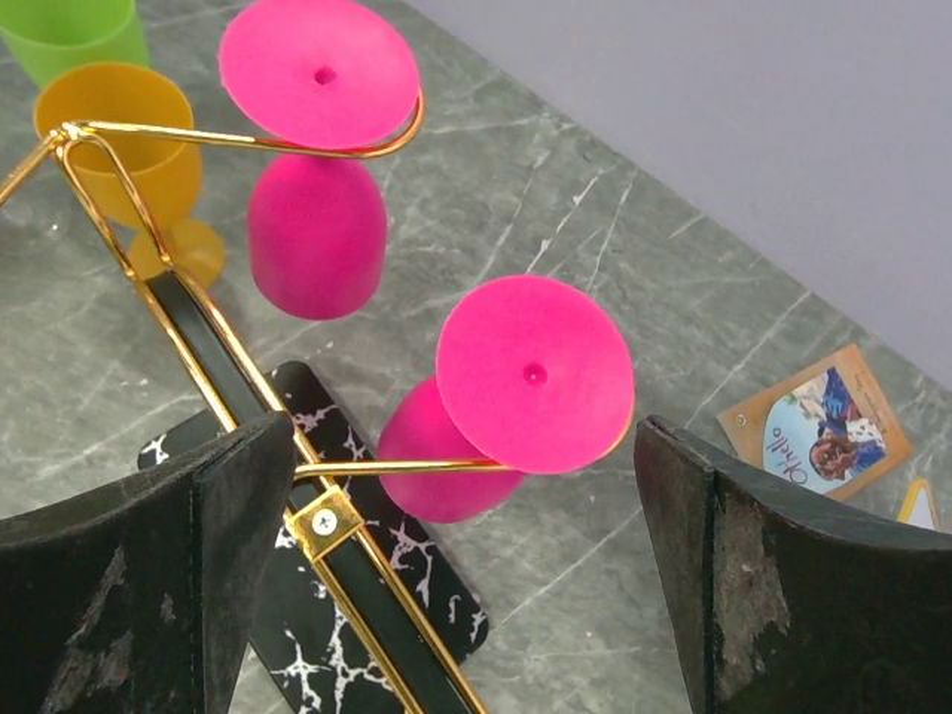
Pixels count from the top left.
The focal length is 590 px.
The approach depth from the fingertips to the orange goblet near (124,92) is about 280 mm.
To bring the tool in line with the orange goblet near (124,92), nudge it left.
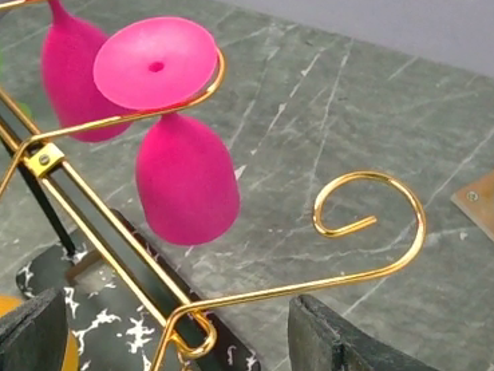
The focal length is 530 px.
The approach depth from the fingertips to the gold rack near (36,152) is about 162 mm.
To bring the tool in line with the gold rack near (36,152), nudge it left.
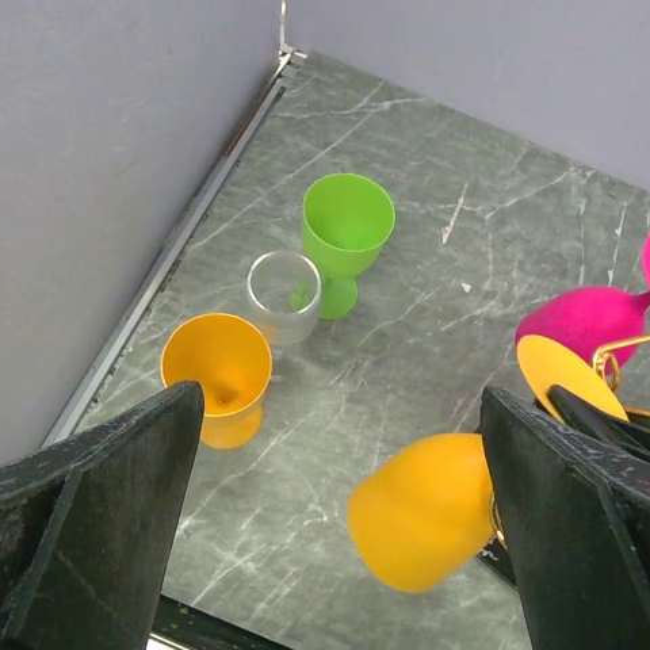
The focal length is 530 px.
The approach depth from the fingertips to the green cup near (348,224) is about 340 mm.
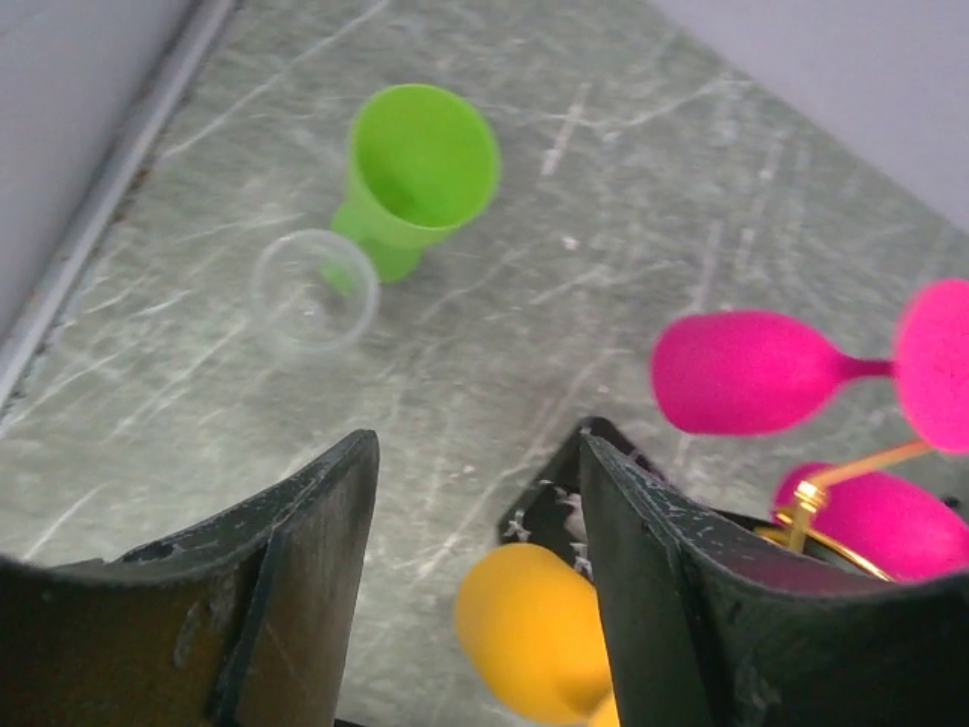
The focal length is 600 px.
The approach depth from the fingertips to the green cup near (426,162) is about 260 mm.
